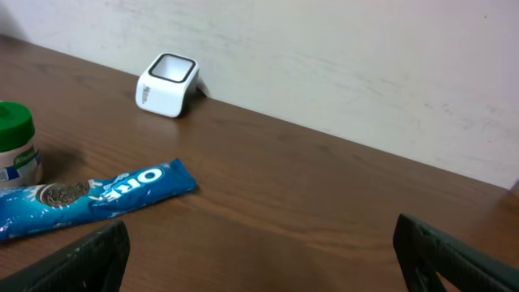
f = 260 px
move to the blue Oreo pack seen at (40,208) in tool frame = 0.20 m to the left; 0.08 m down; 0.12 m forward
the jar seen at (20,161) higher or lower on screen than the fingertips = higher
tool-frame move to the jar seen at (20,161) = 0.23 m to the left; 0.05 m down; 0.15 m forward
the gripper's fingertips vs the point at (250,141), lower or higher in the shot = lower
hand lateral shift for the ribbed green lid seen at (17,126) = 0.23 m to the left
